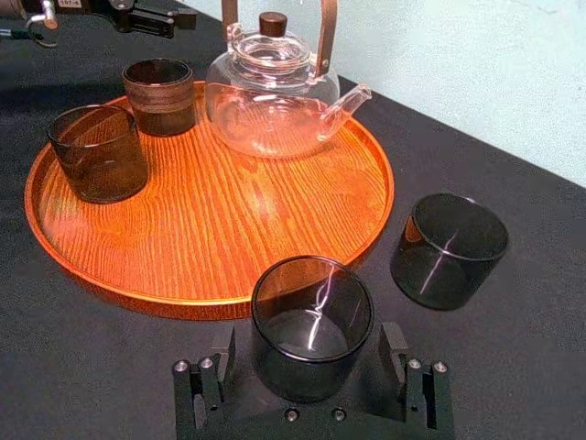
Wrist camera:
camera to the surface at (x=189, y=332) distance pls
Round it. The surface at (x=189, y=332) sits about 24 cm away.
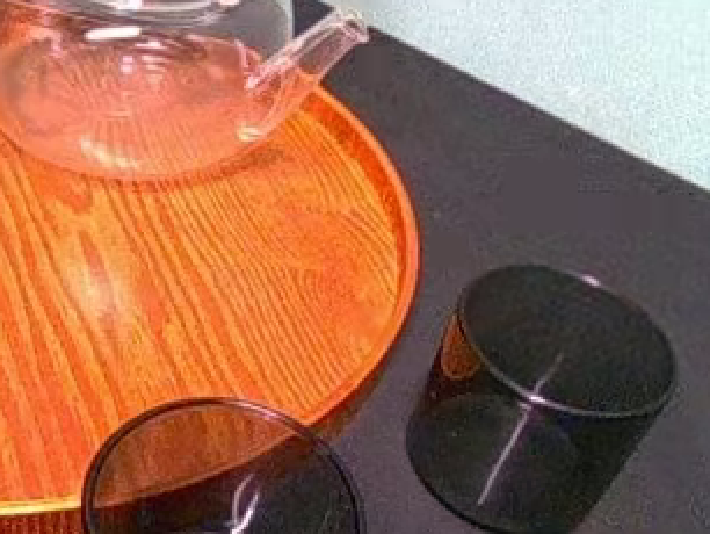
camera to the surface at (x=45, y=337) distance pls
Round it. The surface at (x=45, y=337) sits about 31 cm away.
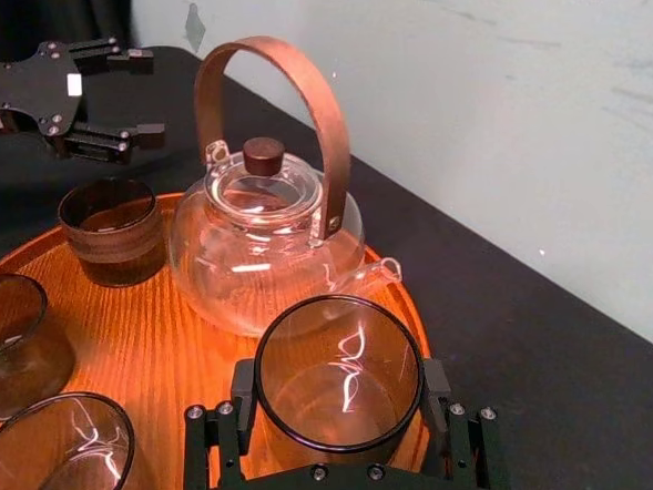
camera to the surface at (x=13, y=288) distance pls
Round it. The surface at (x=13, y=288) sits about 27 cm away.
